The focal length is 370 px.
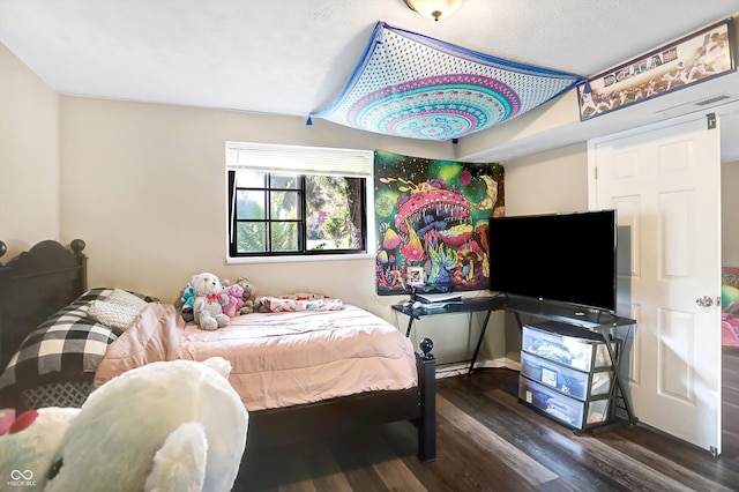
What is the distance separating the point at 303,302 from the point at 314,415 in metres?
1.07

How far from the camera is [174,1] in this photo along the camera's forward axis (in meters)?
1.51

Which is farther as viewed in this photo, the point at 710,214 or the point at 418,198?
the point at 418,198

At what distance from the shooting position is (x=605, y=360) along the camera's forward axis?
243 cm

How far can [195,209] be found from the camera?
2797 millimetres

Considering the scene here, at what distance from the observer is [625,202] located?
2605 millimetres

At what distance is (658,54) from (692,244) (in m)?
1.15

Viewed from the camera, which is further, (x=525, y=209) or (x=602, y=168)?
(x=525, y=209)

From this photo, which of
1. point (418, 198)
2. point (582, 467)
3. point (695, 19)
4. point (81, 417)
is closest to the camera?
point (81, 417)

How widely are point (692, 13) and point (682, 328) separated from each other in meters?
1.76

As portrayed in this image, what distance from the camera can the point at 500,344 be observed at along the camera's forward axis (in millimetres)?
3701

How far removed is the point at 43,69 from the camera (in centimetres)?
214

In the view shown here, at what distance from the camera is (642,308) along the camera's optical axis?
98.6 inches

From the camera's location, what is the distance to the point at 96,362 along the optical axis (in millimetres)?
1531

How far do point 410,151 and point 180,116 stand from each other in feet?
6.35

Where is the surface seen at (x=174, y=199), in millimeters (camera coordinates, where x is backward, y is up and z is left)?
(-2742, 350, 1458)

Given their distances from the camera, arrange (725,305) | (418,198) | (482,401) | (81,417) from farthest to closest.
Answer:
(725,305), (418,198), (482,401), (81,417)

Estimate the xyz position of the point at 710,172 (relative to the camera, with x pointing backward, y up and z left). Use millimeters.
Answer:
(-2148, 430, -2003)

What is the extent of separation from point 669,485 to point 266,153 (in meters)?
3.29

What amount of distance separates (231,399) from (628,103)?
7.95ft

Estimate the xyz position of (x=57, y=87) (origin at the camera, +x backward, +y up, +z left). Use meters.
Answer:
(-2.39, 1.04, 2.04)

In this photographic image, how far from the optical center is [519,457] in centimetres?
211

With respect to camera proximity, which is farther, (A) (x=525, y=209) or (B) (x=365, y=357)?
(A) (x=525, y=209)
